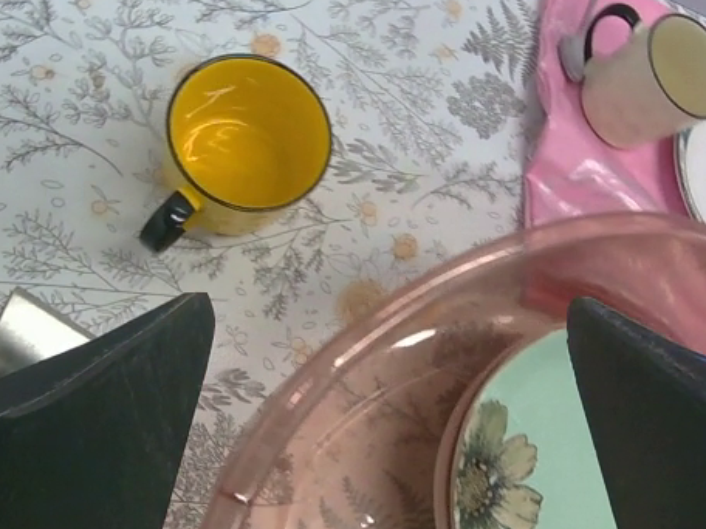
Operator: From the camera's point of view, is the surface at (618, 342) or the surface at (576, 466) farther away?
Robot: surface at (576, 466)
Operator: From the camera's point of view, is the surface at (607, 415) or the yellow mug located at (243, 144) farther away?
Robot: yellow mug located at (243, 144)
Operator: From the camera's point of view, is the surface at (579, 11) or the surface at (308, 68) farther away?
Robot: surface at (579, 11)
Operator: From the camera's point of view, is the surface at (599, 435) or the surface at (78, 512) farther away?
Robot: surface at (599, 435)
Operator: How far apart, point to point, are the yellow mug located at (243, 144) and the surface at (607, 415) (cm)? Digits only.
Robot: 31.9
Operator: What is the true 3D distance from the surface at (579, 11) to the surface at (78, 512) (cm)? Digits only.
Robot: 56.4
